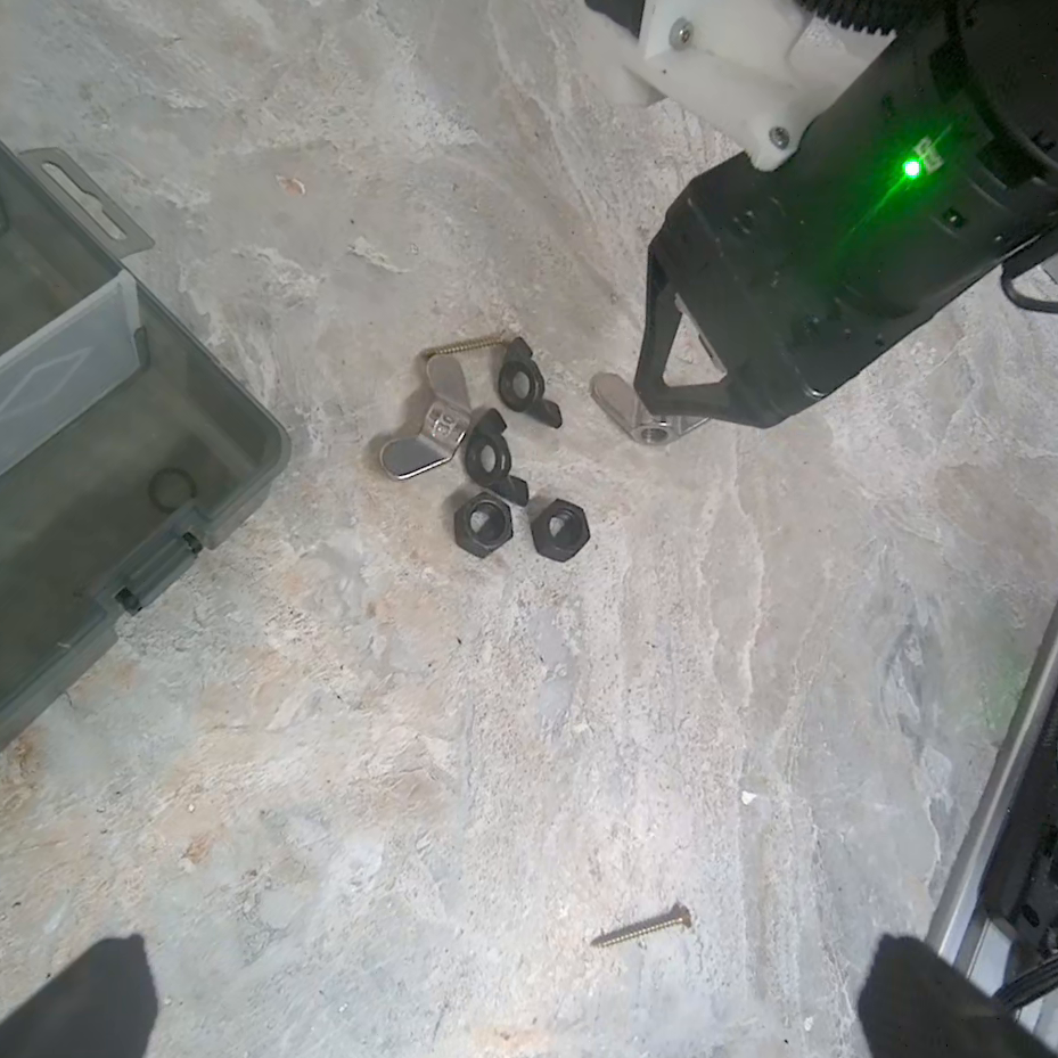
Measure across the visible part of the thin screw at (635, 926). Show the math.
Actual size ≈ 4.0 cm
Opposite edges: (595, 936), (691, 913)
Apparent size = √((691 - 595)² + (936 - 913)²) = 99 px
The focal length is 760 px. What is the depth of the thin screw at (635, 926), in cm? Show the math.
Distance = focal length × actual size / apparent size = 760 × 4.0 / 99 = 30.7 cm
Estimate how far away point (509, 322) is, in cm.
33.8
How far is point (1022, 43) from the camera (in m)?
0.150
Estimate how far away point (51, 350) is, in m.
0.220
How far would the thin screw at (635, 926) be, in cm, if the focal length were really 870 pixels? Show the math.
Distance = focal length × actual size / apparent size = 870 × 4.0 / 99 = 35.2 cm
